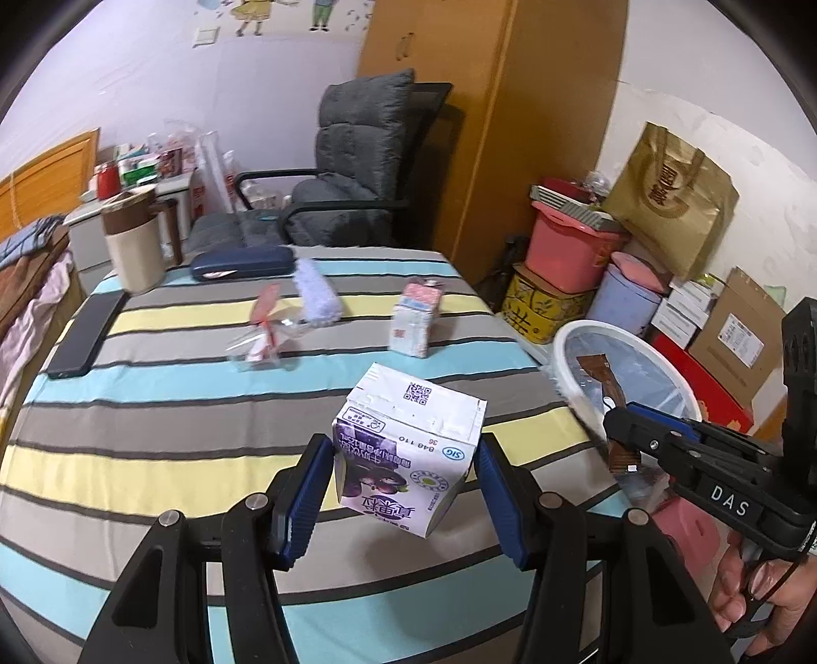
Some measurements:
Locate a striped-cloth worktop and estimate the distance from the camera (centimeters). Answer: x=153, y=408, 19.5 cm
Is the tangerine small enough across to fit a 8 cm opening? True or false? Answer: Not in view.
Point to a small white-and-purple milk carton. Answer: x=406, y=449
